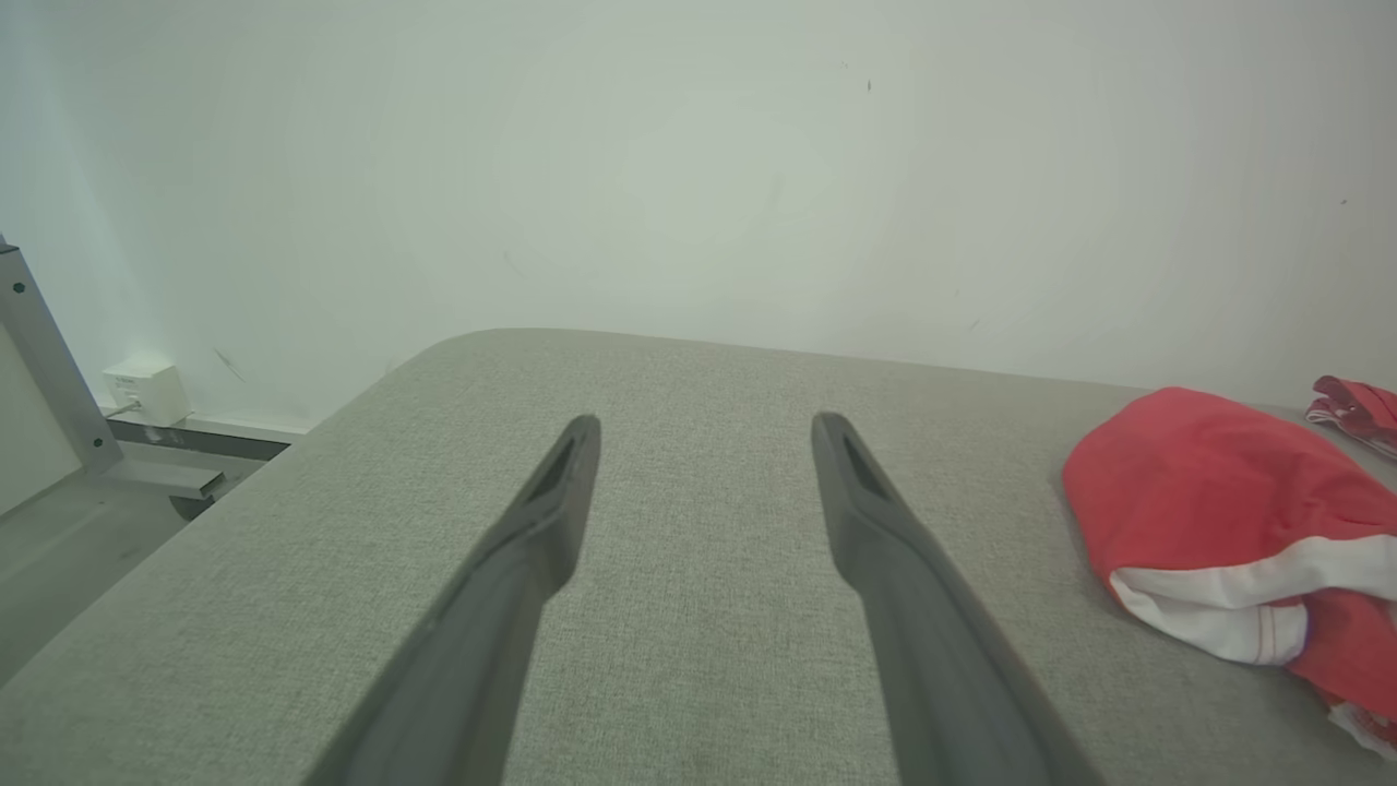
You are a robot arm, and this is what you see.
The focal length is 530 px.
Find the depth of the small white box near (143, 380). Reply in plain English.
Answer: The distance between the lens and the small white box near (143, 380) is 72.3 cm.
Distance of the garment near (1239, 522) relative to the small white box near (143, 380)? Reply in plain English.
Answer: The straight-line distance between the small white box near (143, 380) and the garment near (1239, 522) is 116.1 cm.
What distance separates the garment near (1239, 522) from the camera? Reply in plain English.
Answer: The z-distance from the camera to the garment near (1239, 522) is 23.3 cm.
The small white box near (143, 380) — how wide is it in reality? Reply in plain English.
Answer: For the small white box near (143, 380), the width is 8.9 cm.
